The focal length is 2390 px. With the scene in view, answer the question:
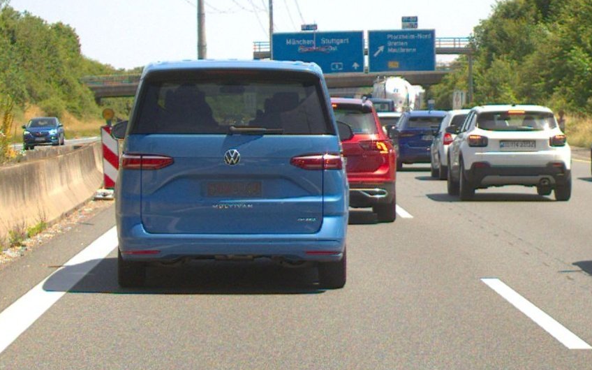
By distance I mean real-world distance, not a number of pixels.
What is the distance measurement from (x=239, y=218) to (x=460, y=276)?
2.94 metres

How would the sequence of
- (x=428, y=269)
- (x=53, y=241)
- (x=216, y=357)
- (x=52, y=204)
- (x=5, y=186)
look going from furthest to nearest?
(x=52, y=204) → (x=53, y=241) → (x=5, y=186) → (x=428, y=269) → (x=216, y=357)

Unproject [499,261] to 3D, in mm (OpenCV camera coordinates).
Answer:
(1977, 738, 23260)

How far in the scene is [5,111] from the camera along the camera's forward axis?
28007 mm

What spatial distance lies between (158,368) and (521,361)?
2.28 metres

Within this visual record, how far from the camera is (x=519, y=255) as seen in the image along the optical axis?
2447cm

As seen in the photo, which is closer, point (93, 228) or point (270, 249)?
point (270, 249)

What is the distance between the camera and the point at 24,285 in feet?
64.8

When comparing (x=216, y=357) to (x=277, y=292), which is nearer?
(x=216, y=357)

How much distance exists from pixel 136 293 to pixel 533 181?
19276 mm

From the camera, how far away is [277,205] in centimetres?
1885

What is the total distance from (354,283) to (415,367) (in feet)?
18.3

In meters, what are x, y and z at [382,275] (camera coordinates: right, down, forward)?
(0.76, 0.79, 21.06)

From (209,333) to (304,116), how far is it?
3.66 meters

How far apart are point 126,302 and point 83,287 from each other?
1557mm

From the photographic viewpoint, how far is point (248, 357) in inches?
570

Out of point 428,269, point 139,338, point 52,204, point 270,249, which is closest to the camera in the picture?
point 139,338

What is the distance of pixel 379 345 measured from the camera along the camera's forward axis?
1515 centimetres

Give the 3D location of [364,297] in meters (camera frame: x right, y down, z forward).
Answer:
(0.55, 0.89, 19.19)

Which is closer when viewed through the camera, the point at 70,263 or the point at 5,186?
the point at 70,263

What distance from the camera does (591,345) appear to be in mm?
15112

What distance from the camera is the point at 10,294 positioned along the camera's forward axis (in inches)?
745

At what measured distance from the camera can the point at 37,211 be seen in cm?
2703
